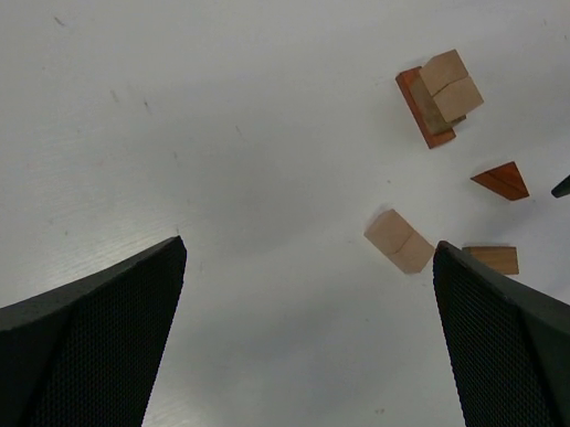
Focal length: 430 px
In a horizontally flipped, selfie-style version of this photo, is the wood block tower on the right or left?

Left

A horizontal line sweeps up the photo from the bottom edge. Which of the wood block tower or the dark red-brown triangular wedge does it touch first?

The dark red-brown triangular wedge

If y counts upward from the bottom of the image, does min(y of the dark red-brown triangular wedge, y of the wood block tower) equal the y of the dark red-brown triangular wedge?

Yes

